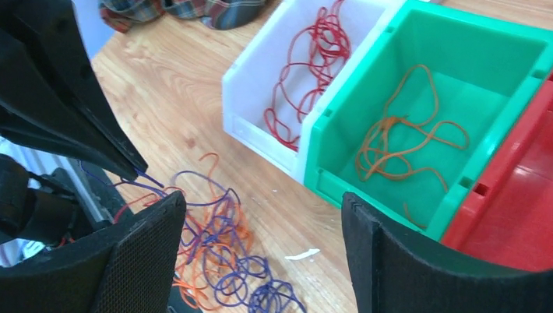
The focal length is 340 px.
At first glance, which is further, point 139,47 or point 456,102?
point 139,47

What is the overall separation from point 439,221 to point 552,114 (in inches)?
5.96

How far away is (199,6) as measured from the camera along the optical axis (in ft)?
1.667

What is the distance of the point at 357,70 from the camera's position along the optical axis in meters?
0.276

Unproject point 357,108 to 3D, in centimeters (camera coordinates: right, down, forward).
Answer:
(7.0, -4.2, 29.1)

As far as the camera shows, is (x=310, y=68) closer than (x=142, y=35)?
Yes

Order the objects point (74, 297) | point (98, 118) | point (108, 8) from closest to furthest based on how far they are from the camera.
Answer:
point (74, 297) → point (98, 118) → point (108, 8)

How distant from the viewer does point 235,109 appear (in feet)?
1.178

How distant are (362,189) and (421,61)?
135 mm

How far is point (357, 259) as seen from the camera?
0.393 ft

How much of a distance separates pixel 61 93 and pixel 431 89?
30.4 cm

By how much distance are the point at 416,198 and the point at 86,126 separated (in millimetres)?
257

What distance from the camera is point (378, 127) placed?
328 millimetres

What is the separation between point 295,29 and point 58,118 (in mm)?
263

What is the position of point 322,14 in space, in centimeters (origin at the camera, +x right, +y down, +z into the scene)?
(4.9, -15.0, 35.2)

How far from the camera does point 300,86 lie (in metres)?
0.389

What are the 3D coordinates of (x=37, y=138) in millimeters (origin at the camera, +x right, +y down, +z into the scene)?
(-139, -11, 193)

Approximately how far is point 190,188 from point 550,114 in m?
0.362

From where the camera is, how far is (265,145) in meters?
0.333

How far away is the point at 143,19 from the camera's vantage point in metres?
0.568

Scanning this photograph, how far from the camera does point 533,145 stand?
270 mm

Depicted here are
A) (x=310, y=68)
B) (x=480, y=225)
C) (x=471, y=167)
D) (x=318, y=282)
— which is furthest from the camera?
(x=310, y=68)

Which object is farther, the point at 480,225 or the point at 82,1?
the point at 82,1
